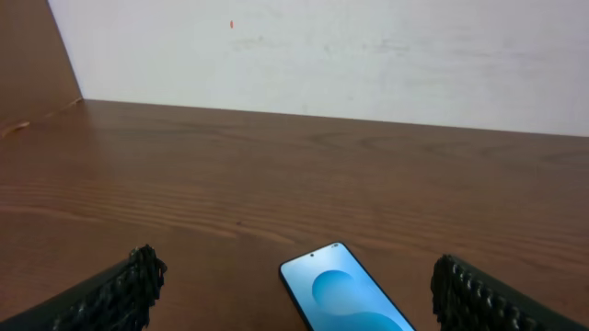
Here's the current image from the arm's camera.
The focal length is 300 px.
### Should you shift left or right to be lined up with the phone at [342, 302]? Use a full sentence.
To bring the tool in line with the phone at [342, 302], nudge it right.

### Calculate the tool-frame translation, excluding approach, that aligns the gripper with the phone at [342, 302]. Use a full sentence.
In the tool frame, pointing the fingers straight at the phone at [342, 302] calls for a shift of 39mm to the right and 144mm down.

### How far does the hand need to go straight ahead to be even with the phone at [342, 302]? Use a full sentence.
Along where the gripper points, the separation between its tips and the phone at [342, 302] is 106mm.

